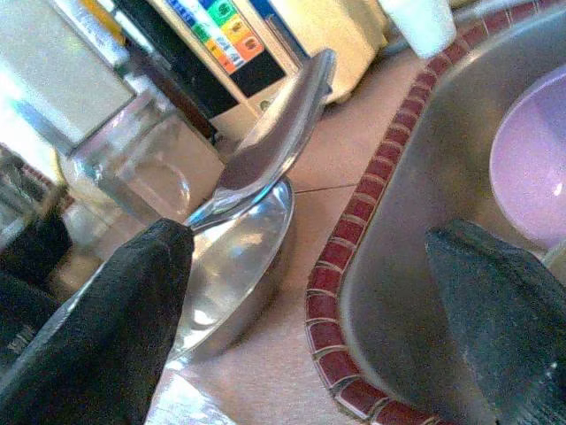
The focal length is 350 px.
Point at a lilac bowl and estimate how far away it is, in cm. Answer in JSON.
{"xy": [527, 161], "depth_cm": 28.9}
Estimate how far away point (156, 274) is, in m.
0.07
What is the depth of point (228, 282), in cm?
28.6
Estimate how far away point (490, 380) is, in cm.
7.3
